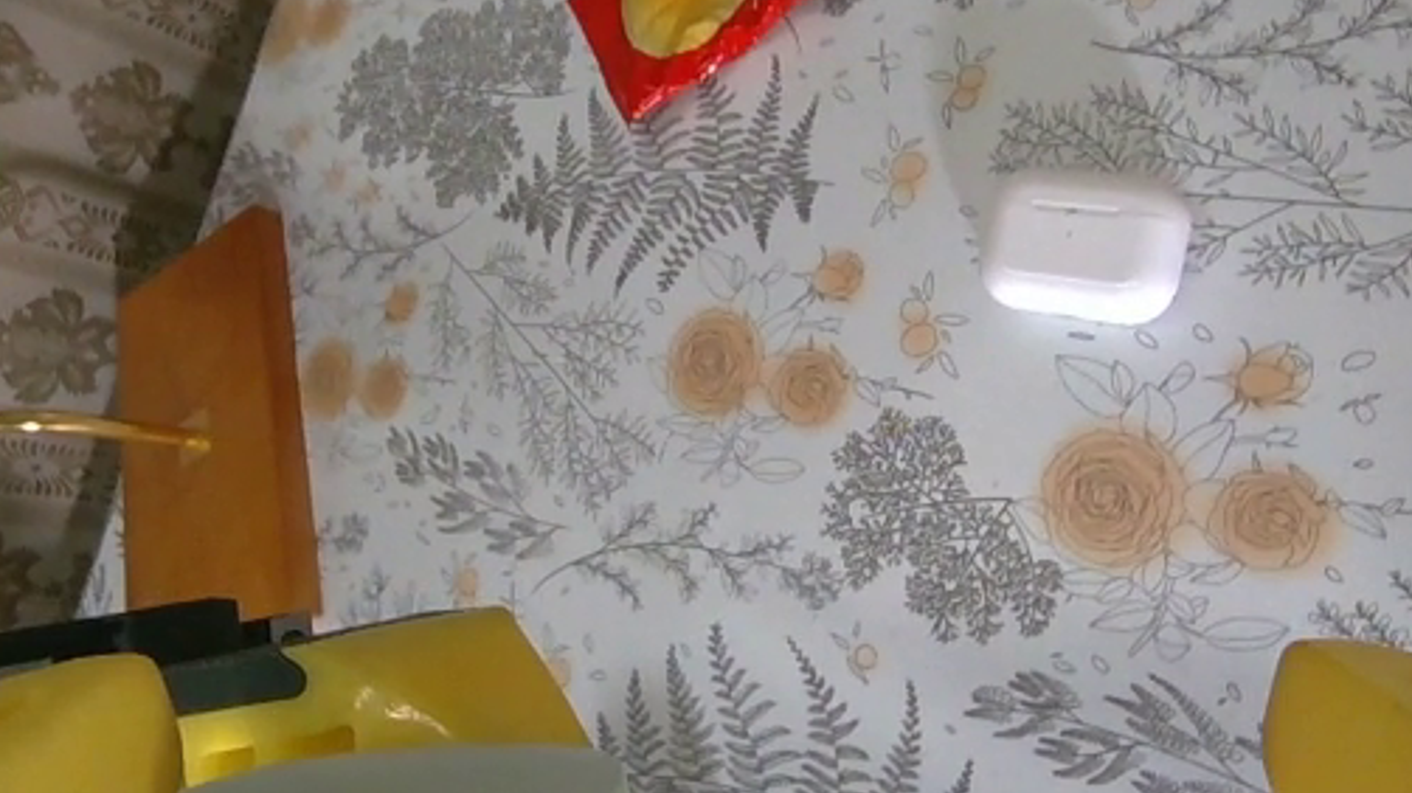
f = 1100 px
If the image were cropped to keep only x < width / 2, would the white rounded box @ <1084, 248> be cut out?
yes
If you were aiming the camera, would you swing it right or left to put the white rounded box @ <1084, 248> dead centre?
right
